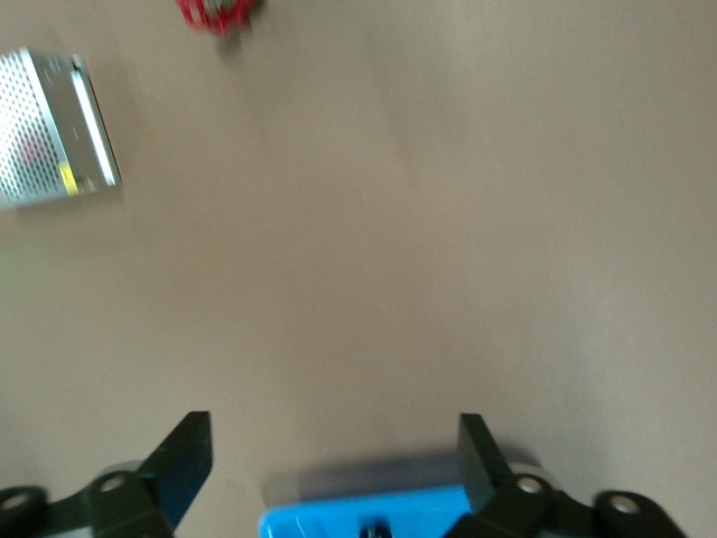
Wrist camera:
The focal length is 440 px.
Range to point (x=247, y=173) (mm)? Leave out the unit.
329
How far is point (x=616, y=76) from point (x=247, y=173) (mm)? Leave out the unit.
251
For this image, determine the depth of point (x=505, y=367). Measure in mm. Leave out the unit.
319
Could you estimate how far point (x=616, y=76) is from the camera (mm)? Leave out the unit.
250
